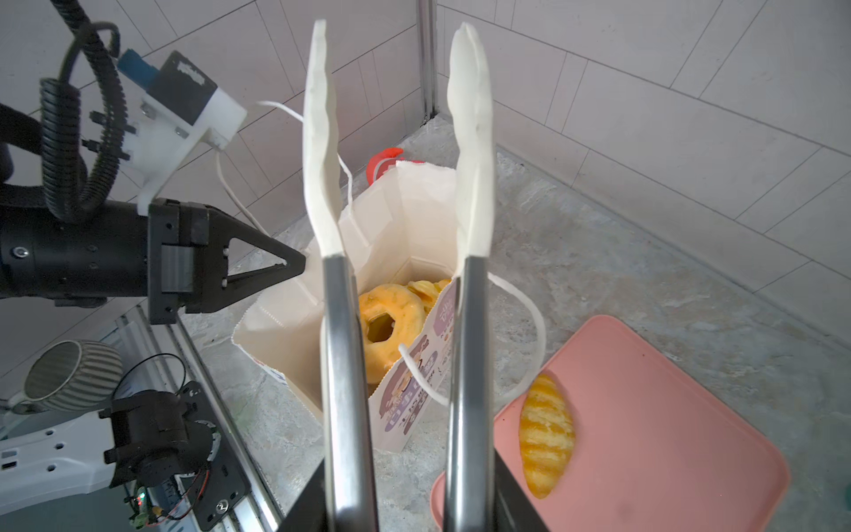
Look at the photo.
width of the ridged golden roll located at (548, 436) in scene: 6.7 cm
depth at the pink tray: 38.1 cm
the ridged golden roll located at (548, 436) depth value: 36.9 cm
